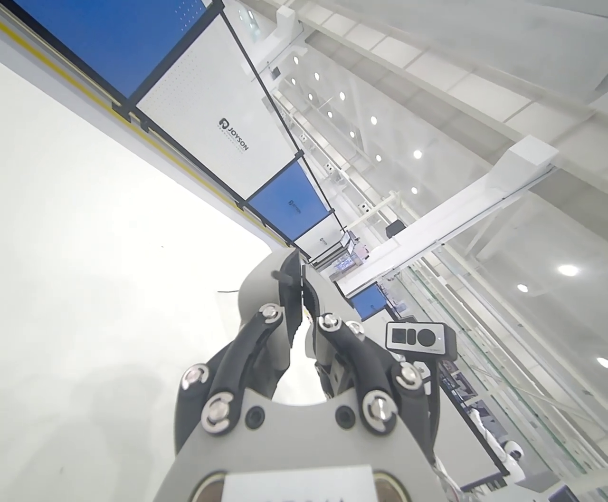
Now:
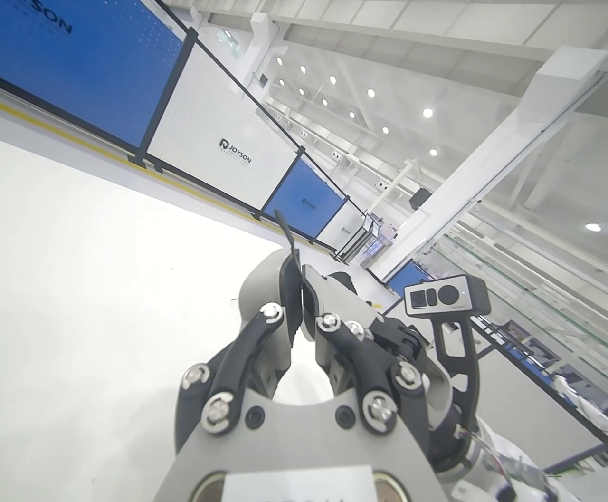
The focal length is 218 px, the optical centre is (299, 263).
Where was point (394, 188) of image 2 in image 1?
[375, 213]
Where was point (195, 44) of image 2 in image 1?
[219, 15]
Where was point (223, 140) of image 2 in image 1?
[224, 120]
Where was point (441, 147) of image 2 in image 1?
[421, 188]
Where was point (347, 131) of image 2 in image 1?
[345, 148]
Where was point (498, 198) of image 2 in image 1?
[457, 245]
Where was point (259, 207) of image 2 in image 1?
[245, 197]
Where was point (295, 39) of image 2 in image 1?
[316, 45]
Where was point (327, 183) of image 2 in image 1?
[317, 192]
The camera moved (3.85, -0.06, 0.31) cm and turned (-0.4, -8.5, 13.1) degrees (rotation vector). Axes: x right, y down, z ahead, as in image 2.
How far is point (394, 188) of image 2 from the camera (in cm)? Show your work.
In image 1: (375, 213)
Lens distortion: small
With the camera's turn undone = (375, 213) rotated by (0.4, 8.5, -13.1) degrees = (399, 187)
Shift in x = 399 − 394 = 5 px, too small to triangulate
Estimated depth ≈ 449.7 cm
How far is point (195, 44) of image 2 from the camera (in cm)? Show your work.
In image 1: (219, 15)
Lens distortion: too large to triangulate
Estimated depth ≈ 146.4 cm
